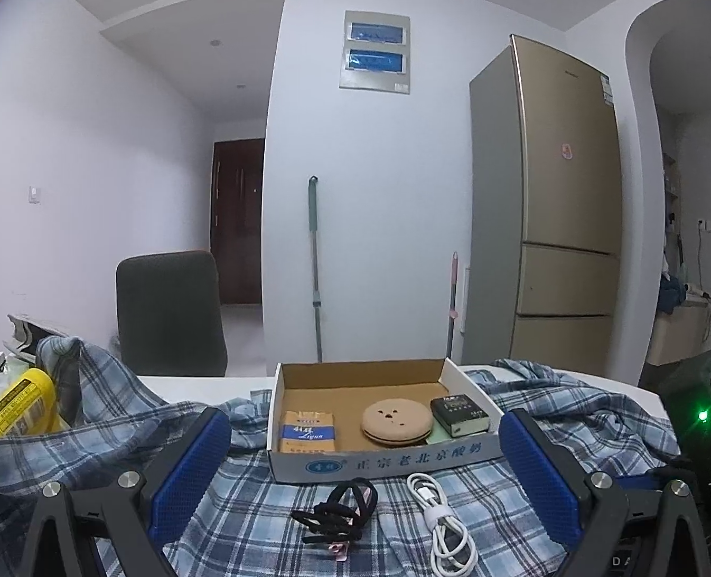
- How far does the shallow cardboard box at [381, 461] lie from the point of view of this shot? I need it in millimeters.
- 258 millimeters
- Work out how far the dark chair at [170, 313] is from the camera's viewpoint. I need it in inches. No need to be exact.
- 37 inches
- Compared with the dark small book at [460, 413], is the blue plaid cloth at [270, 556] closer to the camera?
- yes
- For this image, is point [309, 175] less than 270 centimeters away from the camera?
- yes
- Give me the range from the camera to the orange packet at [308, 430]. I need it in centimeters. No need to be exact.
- 31 centimeters
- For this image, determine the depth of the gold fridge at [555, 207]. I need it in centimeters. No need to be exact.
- 95 centimeters
